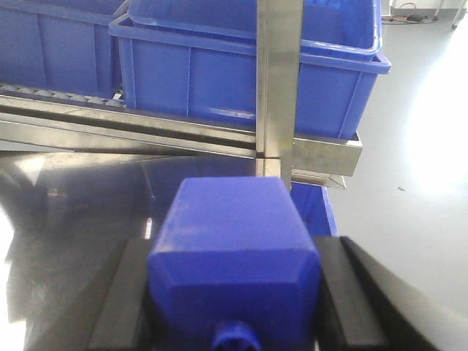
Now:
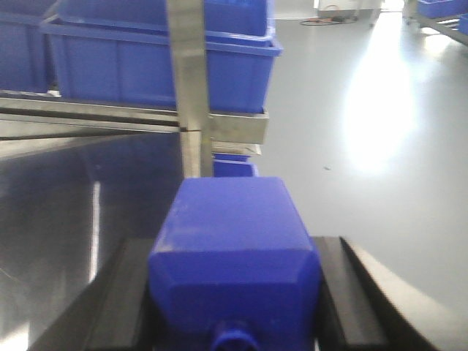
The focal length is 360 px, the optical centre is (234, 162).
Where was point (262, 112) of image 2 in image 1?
[355, 138]
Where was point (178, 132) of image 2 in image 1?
[254, 158]
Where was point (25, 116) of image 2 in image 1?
[86, 127]
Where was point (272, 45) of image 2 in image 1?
[377, 60]
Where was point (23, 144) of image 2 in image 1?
[81, 159]
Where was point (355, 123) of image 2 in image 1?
[434, 137]
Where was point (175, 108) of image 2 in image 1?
[252, 128]
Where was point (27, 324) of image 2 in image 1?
out of view
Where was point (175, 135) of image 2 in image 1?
[250, 161]
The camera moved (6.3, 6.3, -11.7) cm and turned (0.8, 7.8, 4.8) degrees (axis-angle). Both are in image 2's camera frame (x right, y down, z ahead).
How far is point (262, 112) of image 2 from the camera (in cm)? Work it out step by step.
In image 1: (355, 138)
Lens distortion: small
Without the rotation = (355, 138) rotated by (-0.8, -7.8, -4.8) degrees = (300, 136)
Parallax in x = 300 − 262 = 38 px
Pixels from centre = 300 − 234 = 66 px
Depth = (focal length × move right − pixels from centre × move ahead) ÷ parallax = (360 × 6.3 − 66 × (-11.7)) ÷ 38 = (2268 − (-772.2)) ÷ 38 = 3040.2 ÷ 38 = 80.0 cm
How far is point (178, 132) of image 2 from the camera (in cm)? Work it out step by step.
In image 1: (254, 158)
Lens distortion: small
Without the rotation = (254, 158) rotated by (-0.8, -7.8, -4.8) degrees = (205, 163)
Parallax in y = 163 − 132 = 31 px
Pixels from centre = 163 − 162 = 1 px
Depth = (focal length × move down − pixels from centre × move ahead) ÷ parallax = (360 × 6.3 − 1 × (-11.7)) ÷ 31 = (2268 − (-11.7)) ÷ 31 = 2279.7 ÷ 31 = 73.5 cm
